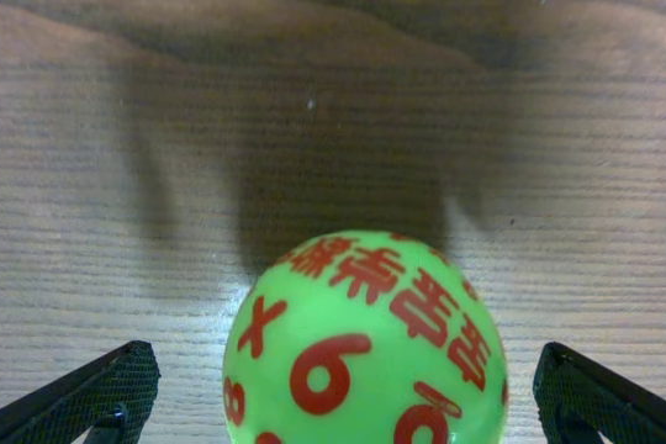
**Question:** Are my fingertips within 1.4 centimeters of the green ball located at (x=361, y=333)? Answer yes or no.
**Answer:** no

